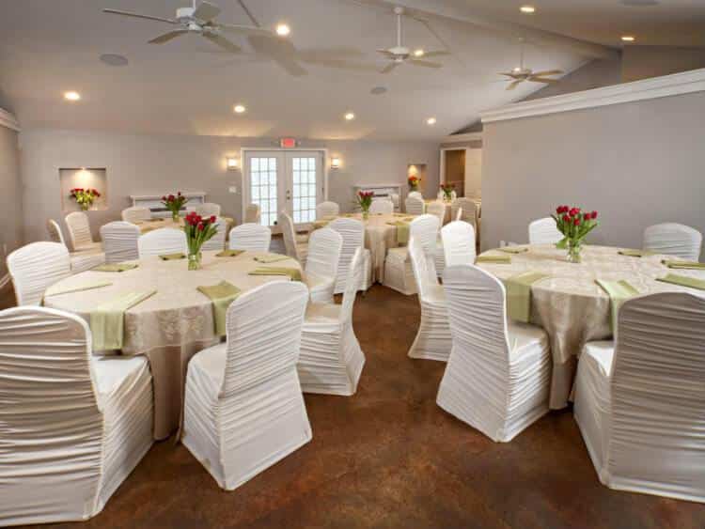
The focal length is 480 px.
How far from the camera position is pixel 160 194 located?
30.1 feet

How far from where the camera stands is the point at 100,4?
16.6ft

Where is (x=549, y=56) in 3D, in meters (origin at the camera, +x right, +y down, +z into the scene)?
(3.59, -3.79, 8.77)

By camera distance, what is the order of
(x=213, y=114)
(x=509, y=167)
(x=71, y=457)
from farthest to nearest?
(x=213, y=114) → (x=509, y=167) → (x=71, y=457)

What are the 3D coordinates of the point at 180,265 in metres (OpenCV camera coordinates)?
(-1.29, 0.01, 3.60)

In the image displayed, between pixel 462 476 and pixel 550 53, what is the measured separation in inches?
328

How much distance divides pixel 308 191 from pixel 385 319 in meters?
6.94

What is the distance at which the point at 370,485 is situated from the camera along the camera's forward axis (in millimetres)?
2369

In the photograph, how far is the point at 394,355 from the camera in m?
3.96

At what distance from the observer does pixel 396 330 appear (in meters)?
4.57

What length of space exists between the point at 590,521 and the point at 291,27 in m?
6.14

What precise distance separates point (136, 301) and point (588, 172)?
5186mm

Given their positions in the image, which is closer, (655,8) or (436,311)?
(436,311)

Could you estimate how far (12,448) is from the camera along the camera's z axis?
2061 mm

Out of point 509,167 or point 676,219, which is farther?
point 509,167

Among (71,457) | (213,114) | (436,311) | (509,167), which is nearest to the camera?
(71,457)

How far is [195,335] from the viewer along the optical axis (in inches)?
104

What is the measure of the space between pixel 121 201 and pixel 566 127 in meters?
7.47

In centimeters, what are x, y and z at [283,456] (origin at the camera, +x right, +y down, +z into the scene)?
(-37, 102, 257)

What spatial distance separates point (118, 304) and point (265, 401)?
96 centimetres

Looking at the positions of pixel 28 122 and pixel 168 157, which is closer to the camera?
pixel 28 122

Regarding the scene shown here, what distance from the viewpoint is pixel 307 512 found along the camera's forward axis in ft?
7.14

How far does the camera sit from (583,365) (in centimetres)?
278
